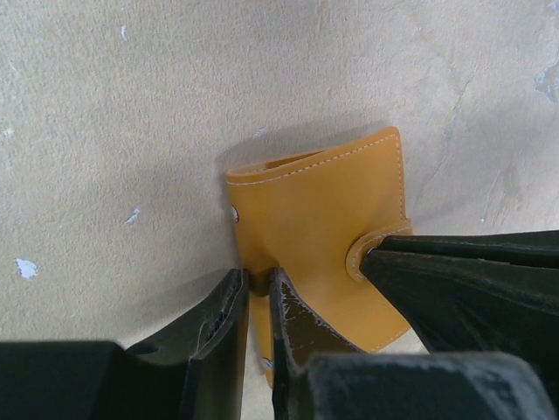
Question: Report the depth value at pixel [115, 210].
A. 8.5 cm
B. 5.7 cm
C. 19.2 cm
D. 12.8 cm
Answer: D

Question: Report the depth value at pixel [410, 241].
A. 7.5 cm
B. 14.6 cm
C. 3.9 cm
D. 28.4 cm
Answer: B

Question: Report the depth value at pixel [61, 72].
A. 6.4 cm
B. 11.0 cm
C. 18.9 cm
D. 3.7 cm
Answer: B

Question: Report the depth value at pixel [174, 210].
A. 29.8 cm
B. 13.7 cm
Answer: B

